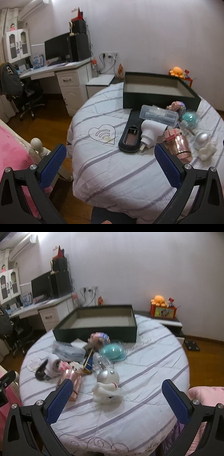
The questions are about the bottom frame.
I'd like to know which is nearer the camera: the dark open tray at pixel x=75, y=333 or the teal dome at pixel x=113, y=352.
the teal dome
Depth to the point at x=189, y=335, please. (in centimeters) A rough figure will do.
roughly 149 cm
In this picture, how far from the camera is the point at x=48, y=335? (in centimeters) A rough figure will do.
roughly 41 cm
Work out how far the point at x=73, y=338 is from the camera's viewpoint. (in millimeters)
roughly 333 mm
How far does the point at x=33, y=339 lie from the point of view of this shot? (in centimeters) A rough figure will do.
roughly 175 cm
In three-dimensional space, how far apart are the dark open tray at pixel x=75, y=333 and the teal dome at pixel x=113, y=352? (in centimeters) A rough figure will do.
roughly 14 cm
